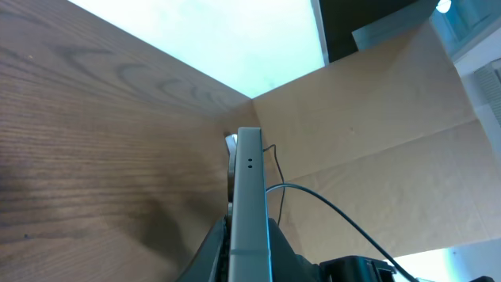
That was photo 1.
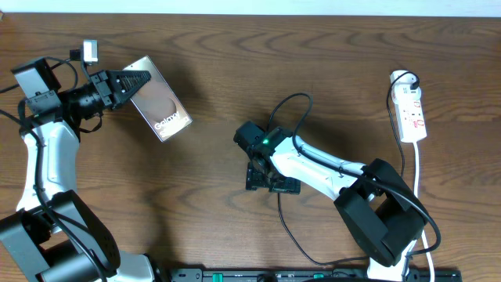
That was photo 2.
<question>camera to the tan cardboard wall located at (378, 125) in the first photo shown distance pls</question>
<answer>The distance from the camera to the tan cardboard wall located at (378, 125) in the first photo shown comes out to 1001 millimetres.</answer>
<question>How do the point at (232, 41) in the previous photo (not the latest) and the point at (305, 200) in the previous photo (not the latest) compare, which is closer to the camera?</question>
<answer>In the comparison between the point at (232, 41) in the previous photo (not the latest) and the point at (305, 200) in the previous photo (not the latest), the closer to the camera is the point at (232, 41) in the previous photo (not the latest).</answer>
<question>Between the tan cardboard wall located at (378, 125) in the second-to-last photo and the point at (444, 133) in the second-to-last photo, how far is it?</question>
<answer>A string stretched from the point at (444, 133) in the second-to-last photo to the tan cardboard wall located at (378, 125) in the second-to-last photo would measure 220 millimetres.</answer>
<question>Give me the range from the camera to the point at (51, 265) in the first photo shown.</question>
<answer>The camera sees the point at (51, 265) in the first photo shown at a depth of 259 millimetres.</answer>
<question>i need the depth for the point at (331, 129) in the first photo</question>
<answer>The point at (331, 129) in the first photo appears at a camera distance of 1071 millimetres.</answer>
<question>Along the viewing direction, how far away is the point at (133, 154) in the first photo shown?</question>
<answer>From the lens, the point at (133, 154) in the first photo shown is about 417 millimetres away.</answer>
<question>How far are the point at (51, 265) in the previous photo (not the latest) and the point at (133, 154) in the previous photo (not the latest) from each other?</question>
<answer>Between the point at (51, 265) in the previous photo (not the latest) and the point at (133, 154) in the previous photo (not the latest), the distance is 189 millimetres.</answer>
